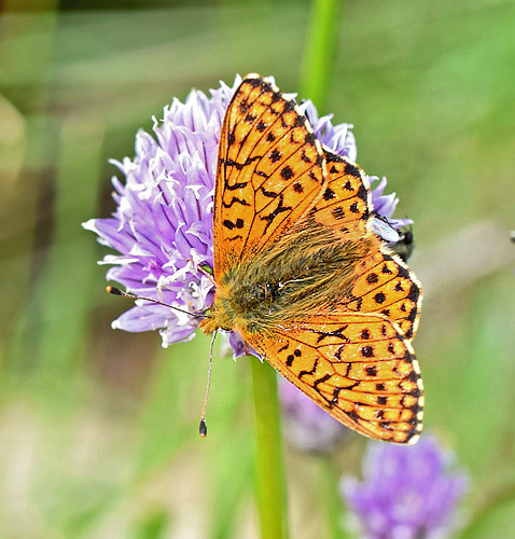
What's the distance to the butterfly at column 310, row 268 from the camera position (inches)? 5.2 in
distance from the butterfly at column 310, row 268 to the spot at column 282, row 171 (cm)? 1.3 cm
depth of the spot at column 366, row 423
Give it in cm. 11.4 cm
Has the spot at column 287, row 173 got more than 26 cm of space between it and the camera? no
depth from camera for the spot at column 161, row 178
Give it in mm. 125 mm
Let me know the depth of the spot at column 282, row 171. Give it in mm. 124 mm
